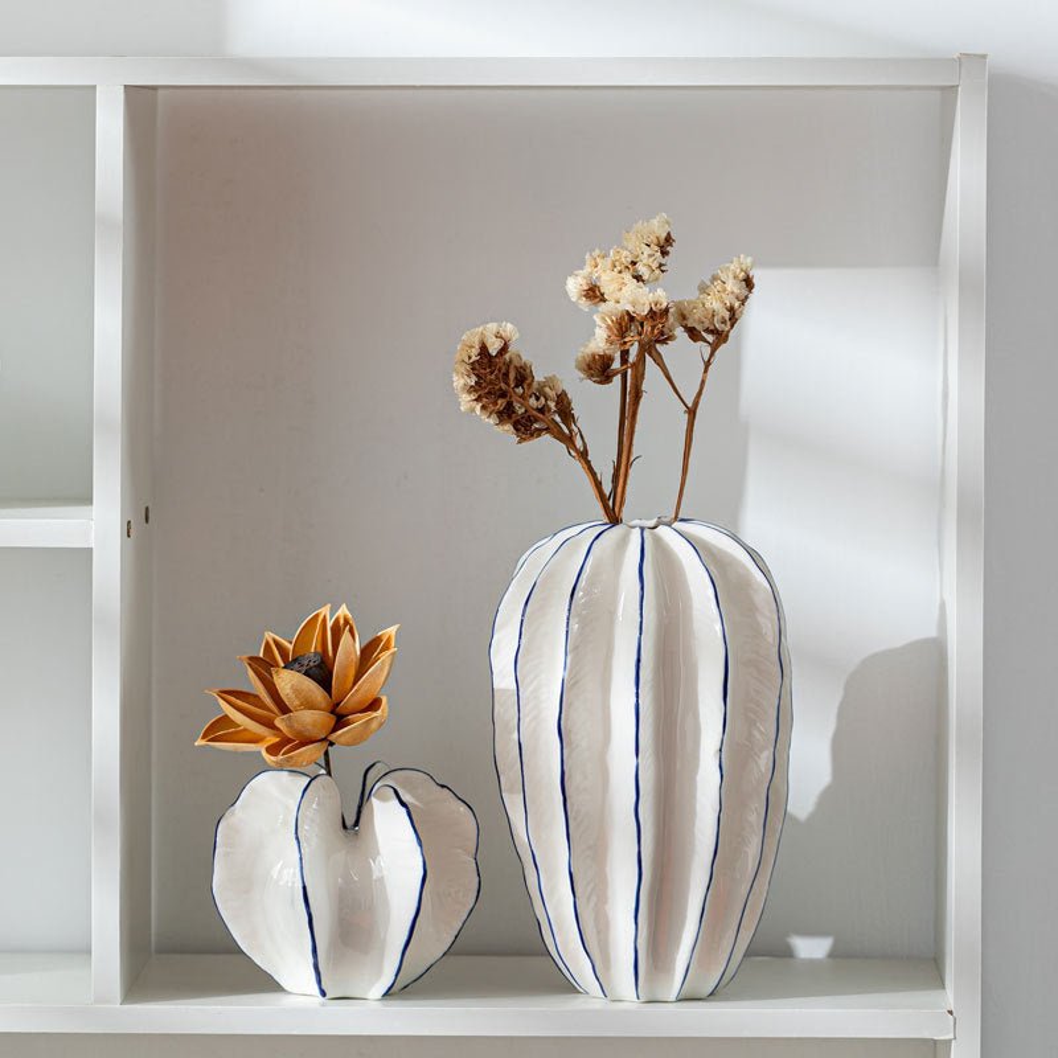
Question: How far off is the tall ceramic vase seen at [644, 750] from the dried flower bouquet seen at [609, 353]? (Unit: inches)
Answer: 8.1 in

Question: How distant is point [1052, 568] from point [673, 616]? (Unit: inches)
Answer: 10.4 in

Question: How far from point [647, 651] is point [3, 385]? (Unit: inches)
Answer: 16.7 in

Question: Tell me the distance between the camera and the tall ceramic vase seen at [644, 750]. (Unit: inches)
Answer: 40.9 in

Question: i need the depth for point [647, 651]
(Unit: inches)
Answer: 40.9 in

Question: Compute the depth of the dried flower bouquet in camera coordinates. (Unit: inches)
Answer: 41.3 in

